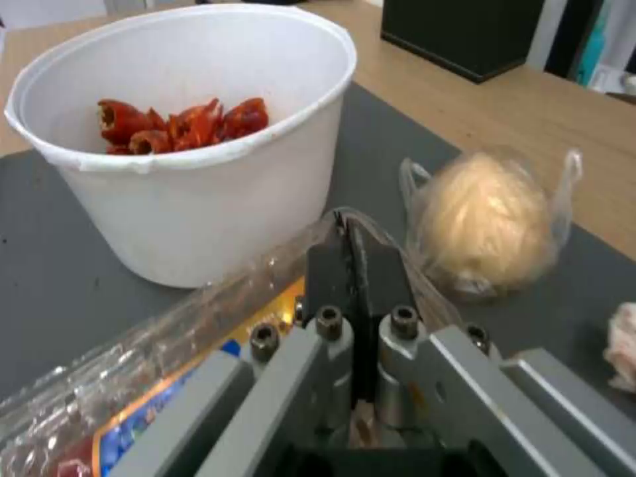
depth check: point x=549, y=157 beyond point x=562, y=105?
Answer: No
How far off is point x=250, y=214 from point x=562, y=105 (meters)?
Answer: 0.395
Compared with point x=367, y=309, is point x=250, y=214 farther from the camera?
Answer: Yes
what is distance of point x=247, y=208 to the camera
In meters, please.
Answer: 0.201
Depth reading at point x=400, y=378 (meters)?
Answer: 0.086
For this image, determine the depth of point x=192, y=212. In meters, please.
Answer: 0.185
